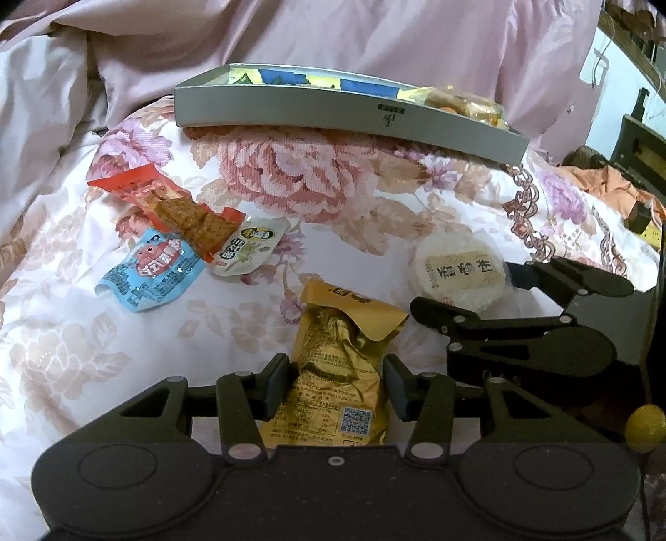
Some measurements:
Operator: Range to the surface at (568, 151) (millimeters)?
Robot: Its depth is about 708 millimeters.
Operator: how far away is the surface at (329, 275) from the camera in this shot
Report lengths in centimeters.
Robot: Around 21.6 centimeters.
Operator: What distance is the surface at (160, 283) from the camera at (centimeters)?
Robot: 17.6 centimeters.
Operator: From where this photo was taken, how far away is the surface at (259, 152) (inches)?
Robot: Approximately 10.1 inches.
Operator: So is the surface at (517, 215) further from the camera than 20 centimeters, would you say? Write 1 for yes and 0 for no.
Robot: 1
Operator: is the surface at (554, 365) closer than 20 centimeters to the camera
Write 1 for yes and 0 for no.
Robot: 1
